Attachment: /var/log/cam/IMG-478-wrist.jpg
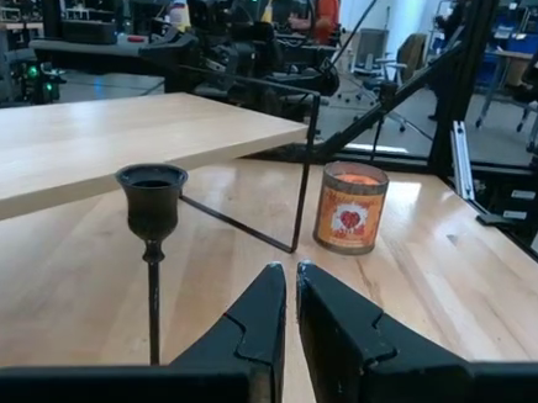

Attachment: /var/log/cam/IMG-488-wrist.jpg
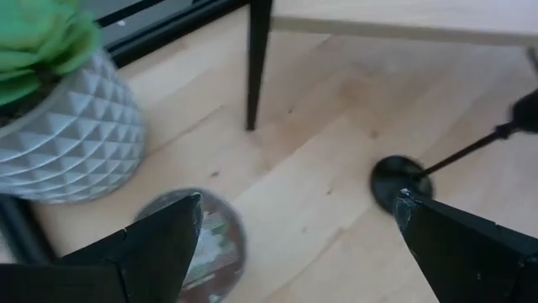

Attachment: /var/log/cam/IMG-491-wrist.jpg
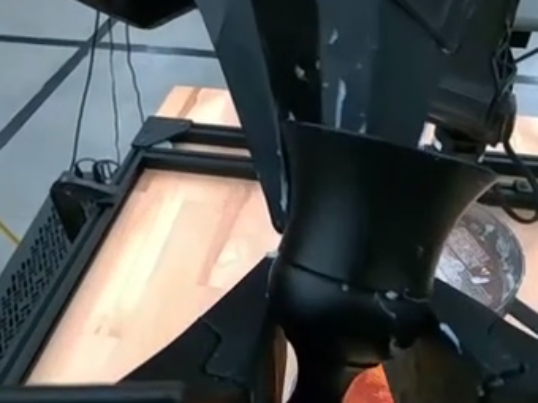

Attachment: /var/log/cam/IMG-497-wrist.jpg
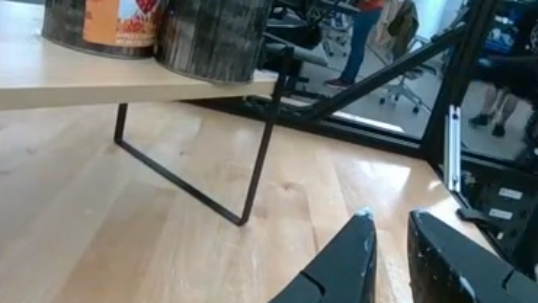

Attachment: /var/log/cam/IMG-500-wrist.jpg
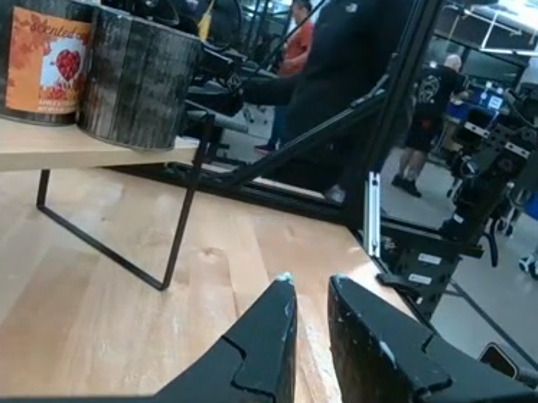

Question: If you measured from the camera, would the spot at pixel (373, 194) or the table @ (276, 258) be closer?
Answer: the table @ (276, 258)

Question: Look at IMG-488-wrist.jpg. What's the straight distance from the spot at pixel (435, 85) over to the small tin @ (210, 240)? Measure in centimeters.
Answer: ~33.3 centimetres

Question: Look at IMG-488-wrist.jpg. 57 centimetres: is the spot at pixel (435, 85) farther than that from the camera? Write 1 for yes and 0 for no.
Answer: 0

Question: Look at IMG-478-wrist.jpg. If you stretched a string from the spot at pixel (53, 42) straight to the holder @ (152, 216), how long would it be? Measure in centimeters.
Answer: ~108.1 centimetres

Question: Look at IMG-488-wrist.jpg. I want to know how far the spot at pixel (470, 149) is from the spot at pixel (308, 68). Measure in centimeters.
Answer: ~20.4 centimetres

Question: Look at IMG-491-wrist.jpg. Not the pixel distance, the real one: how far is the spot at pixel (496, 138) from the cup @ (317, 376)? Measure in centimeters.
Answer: ~50.1 centimetres

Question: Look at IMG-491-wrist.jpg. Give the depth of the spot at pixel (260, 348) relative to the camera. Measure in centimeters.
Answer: ~6.9 centimetres

